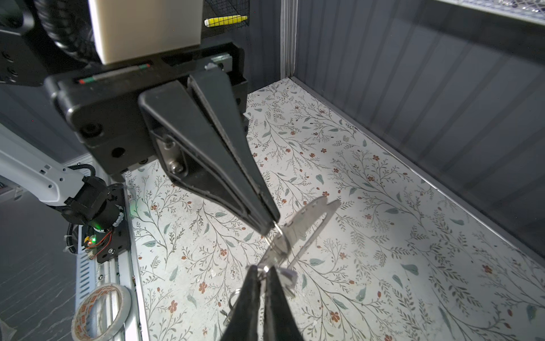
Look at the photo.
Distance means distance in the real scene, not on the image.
Query: What is the distance between the spot at pixel x=433, y=236 and the spot at pixel x=252, y=159, measured point to point?
Result: ~52.0 centimeters
Query: Distance of the spot at pixel x=88, y=207 from the lens?
Result: ~41.3 centimeters
Query: The spot at pixel x=378, y=105 nearer to the lens than the spot at pixel x=173, y=255?
Result: Nope
Query: Tell me the distance between the spot at pixel x=106, y=117 and the spot at pixel x=173, y=255.
Result: ~43.7 centimeters
